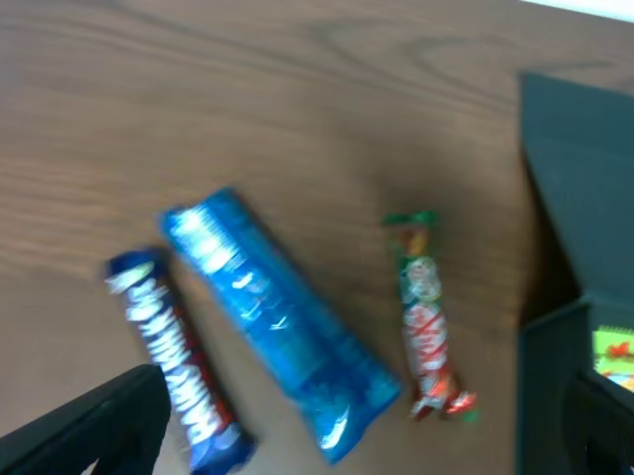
> Estimate the distance between the camera and the point at x=506, y=191. Answer in centimeters.
About 32.6 cm
> Estimate the distance between the camera and the point at x=308, y=228. Answer in centimeters.
About 30.8 cm
> Estimate the distance between the camera and the point at x=478, y=128. Answer in centimeters.
About 34.8 cm
